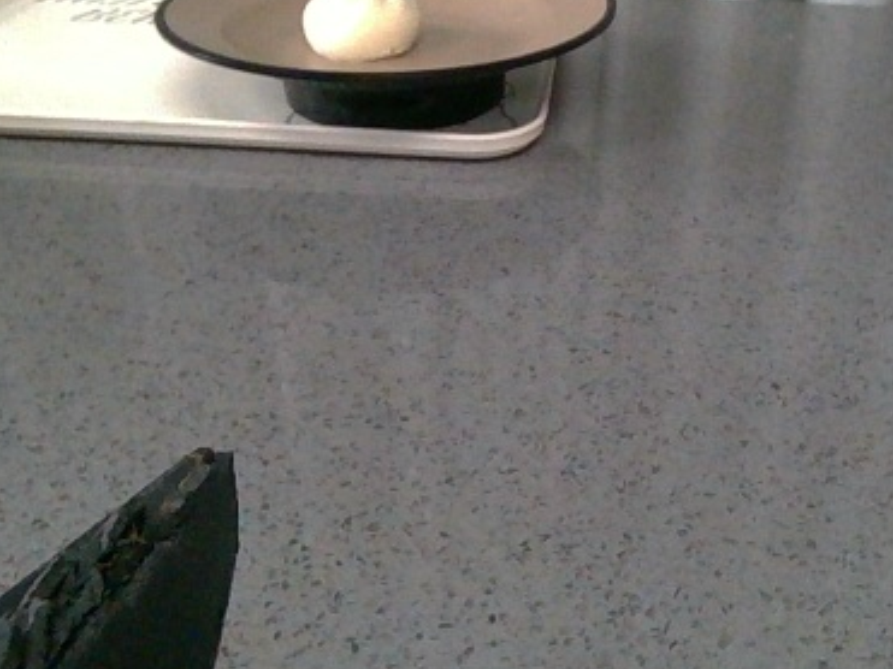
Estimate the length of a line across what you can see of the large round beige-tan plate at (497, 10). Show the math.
Real size ≈ 22.2 cm
Opposite edges: (155, 18), (610, 18)
Apparent size = 610 - 155 = 455 px
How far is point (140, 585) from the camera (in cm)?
7.8
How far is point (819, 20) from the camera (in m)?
0.658
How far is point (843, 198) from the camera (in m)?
0.417
